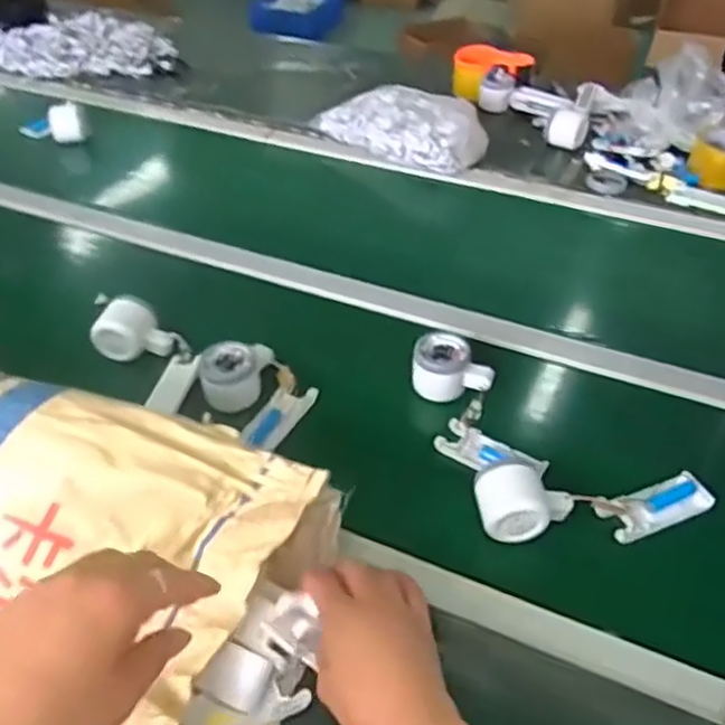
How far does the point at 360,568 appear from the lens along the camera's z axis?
1.815ft

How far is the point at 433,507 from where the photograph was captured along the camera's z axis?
678mm

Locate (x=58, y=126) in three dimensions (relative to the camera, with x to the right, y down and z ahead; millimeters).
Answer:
(-547, -424, 1317)

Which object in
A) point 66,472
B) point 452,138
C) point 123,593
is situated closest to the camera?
point 123,593

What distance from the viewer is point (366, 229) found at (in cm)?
203.7

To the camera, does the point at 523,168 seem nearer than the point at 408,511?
No

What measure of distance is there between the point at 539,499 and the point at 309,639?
0.236 meters

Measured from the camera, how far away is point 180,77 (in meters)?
1.578

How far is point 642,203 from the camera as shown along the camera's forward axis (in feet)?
3.698

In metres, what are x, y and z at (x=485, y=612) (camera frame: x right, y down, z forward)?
(0.104, 0.212, 0.621)

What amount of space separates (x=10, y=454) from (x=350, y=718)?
30.2 centimetres

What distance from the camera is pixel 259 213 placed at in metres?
2.084

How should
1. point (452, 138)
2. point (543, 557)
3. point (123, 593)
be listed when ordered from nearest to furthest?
point (123, 593), point (543, 557), point (452, 138)

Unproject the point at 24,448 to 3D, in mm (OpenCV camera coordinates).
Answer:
(-246, 62, 532)

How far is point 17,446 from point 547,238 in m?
1.464

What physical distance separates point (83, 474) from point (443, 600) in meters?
0.311

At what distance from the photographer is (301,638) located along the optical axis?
528mm

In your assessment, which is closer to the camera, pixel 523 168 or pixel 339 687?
pixel 339 687

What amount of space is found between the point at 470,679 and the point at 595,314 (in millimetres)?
1389

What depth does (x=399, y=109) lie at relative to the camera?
4.115 feet

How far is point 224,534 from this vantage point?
0.558 m

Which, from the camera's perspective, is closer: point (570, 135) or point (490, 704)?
point (490, 704)

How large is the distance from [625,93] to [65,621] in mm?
1269
